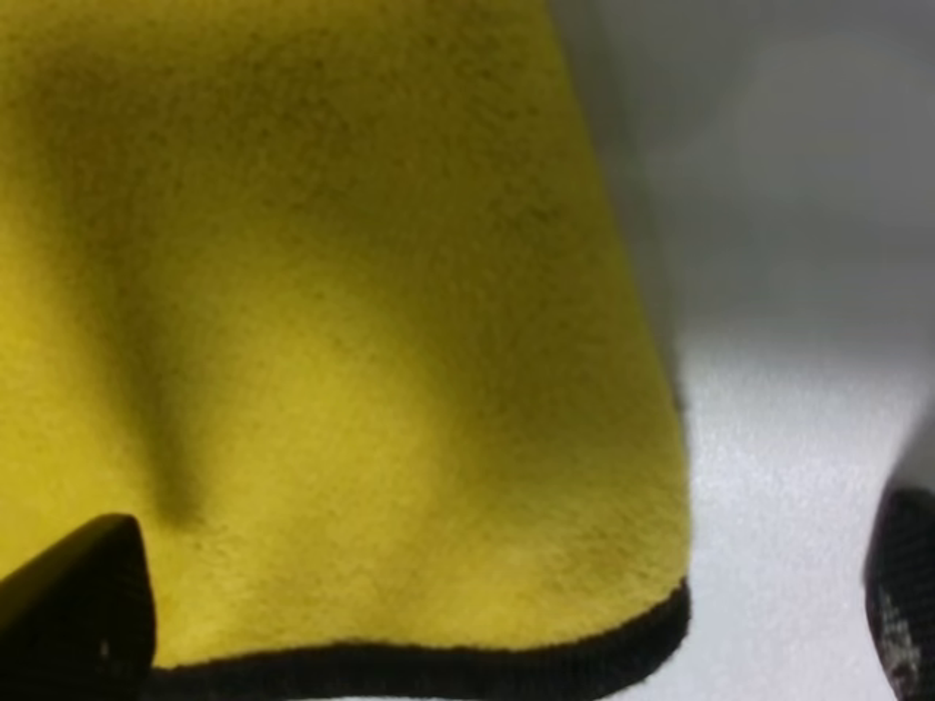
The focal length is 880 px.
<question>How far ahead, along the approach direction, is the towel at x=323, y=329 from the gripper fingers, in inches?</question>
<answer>The towel at x=323, y=329 is 0.6 inches ahead.</answer>
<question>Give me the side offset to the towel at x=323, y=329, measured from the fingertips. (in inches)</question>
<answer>From here, 1.0 inches left.</answer>
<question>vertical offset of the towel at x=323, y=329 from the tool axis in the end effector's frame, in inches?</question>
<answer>Approximately 1.2 inches up.</answer>
